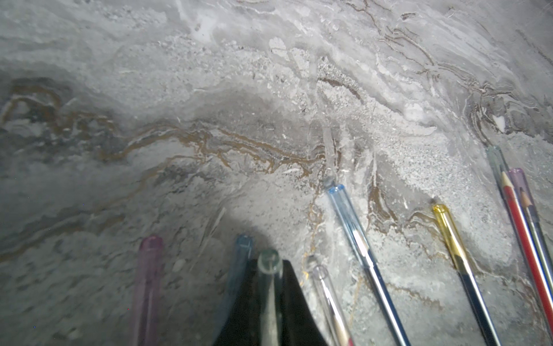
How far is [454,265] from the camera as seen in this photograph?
0.14 m

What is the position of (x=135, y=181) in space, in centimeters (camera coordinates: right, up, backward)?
(-6.1, -0.7, -8.6)

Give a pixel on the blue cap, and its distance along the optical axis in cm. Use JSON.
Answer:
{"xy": [243, 251], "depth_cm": 9.6}

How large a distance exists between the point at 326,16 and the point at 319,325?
0.19m

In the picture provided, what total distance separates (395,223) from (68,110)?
18.8cm

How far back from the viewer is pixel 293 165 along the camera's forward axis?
0.11 m

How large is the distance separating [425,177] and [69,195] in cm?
21.3

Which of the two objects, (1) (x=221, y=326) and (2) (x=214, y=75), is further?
(2) (x=214, y=75)

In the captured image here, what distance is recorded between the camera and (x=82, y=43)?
89 millimetres

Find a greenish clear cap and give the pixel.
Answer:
(270, 270)

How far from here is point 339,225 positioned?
4.60 inches

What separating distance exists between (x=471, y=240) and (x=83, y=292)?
24.5 centimetres

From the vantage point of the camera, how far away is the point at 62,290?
7.3 cm

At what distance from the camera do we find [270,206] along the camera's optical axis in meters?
0.10

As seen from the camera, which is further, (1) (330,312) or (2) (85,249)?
(1) (330,312)

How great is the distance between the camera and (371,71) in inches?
5.91

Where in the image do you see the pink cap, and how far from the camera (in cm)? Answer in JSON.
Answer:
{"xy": [147, 269], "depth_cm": 8.2}

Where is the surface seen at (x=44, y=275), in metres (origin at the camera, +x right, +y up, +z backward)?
(-0.084, -0.039, -0.072)

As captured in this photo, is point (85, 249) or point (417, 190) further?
point (417, 190)

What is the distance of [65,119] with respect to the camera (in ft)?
0.27
